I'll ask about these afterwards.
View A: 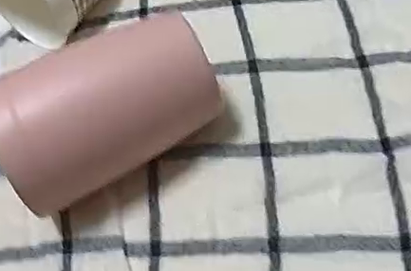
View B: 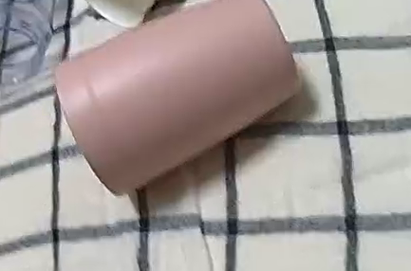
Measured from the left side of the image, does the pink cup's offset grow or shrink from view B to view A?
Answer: Shrink
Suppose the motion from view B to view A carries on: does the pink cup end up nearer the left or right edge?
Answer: Left
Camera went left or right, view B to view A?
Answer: Right
